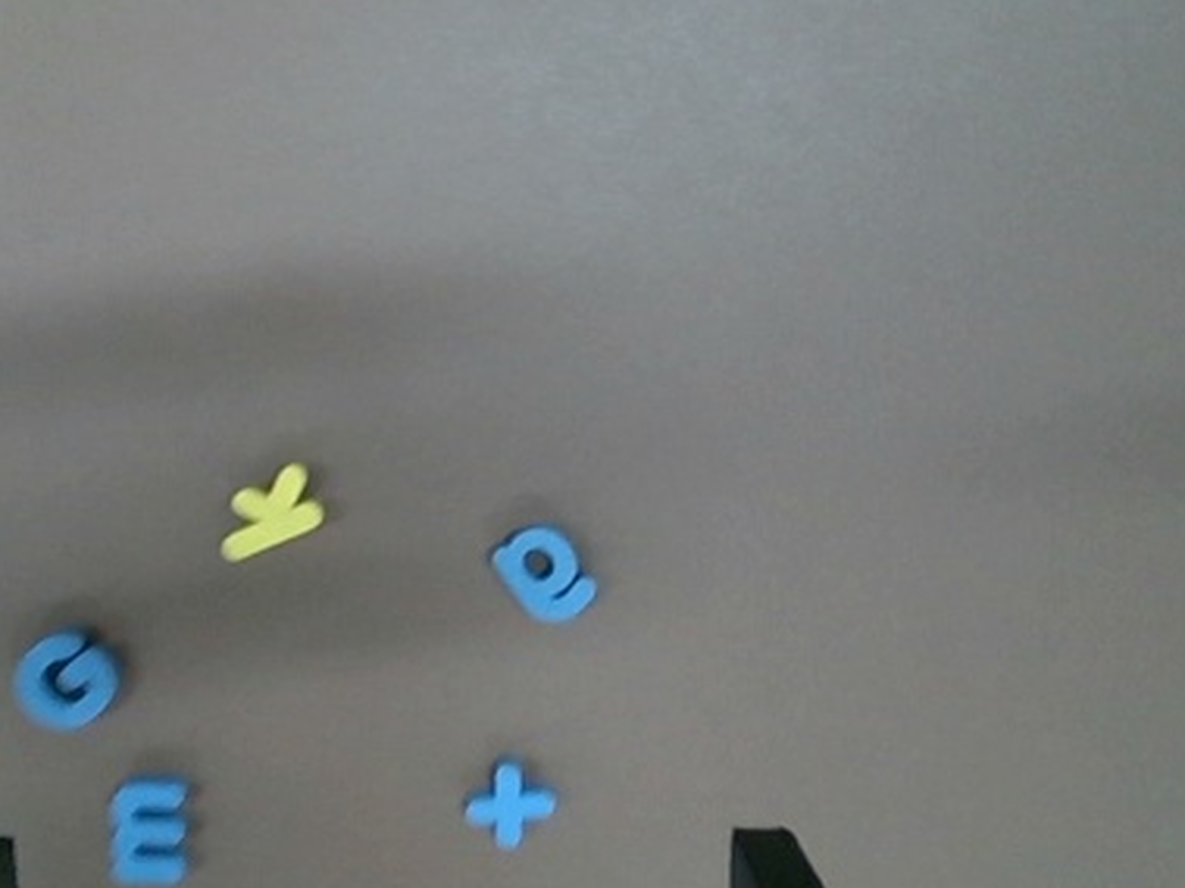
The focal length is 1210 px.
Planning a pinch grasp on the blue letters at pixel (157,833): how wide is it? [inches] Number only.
1.1
